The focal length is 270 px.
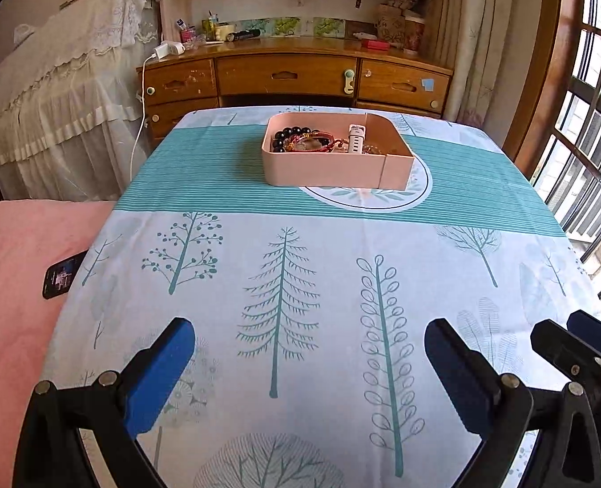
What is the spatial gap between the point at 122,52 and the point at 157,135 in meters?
0.444

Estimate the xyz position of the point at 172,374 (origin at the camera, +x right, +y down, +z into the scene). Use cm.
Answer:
(-4.9, 5.0, 8.8)

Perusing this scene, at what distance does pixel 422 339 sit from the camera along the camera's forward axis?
0.644 feet

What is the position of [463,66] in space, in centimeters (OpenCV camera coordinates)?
(56.1, -61.7, 67.3)

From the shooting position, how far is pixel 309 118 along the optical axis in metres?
0.379

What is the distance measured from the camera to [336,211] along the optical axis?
29.4 centimetres

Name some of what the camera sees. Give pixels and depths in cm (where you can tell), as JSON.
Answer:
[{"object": "wooden desk", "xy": [290, 75], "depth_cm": 81.3}, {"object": "black bead bracelet", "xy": [284, 138]}, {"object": "pink cushion", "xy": [1, 280]}, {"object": "white watch", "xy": [356, 138], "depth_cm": 30.4}, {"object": "red bracelet", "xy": [312, 140]}, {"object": "tree-print cloth", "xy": [308, 276], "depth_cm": 23.9}]

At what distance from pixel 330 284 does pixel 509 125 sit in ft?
2.882

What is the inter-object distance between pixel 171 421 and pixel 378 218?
0.274 metres

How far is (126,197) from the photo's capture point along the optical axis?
0.315 metres

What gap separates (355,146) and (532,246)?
26.9cm

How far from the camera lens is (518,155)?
631 millimetres

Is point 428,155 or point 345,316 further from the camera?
point 428,155

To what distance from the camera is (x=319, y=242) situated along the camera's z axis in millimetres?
266

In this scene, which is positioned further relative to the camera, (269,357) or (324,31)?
(324,31)

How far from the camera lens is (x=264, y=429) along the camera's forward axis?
0.154 meters

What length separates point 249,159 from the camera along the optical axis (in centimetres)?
36.6

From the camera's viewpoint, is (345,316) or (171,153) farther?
(171,153)
